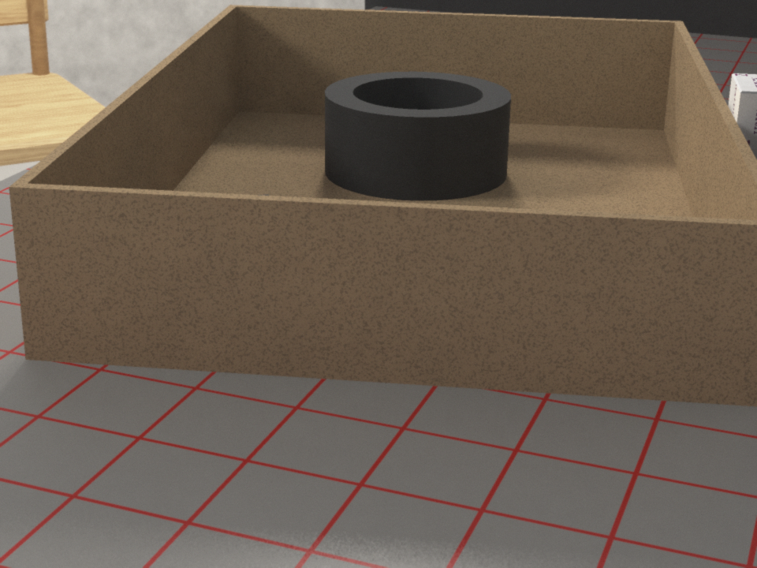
Question: I'm wondering how far pixel column 708, row 144 is from pixel column 301, row 341. Report lengths in feet.
Answer: about 0.9 feet

Question: Could you estimate how far pixel column 51, row 15 is from the camera? Report lengths in feet.
Answer: about 11.5 feet

Question: Quick one: pixel column 301, row 341 or pixel column 708, row 144, which is farther out from the camera?
Answer: pixel column 708, row 144

Question: Quick one: depth of pixel column 108, row 69? Report lengths in feet.
Answer: about 11.9 feet

Question: For pixel column 719, row 534 and pixel column 531, row 9, whose distance to the camera is larger?
Answer: pixel column 531, row 9

Question: Camera-to-pixel column 57, row 87 range? Report lengths in feet.
Answer: about 7.0 feet

Question: Can you estimate how far pixel column 719, row 534 is from pixel column 531, row 9? Report lengths in feet.
Answer: about 2.9 feet

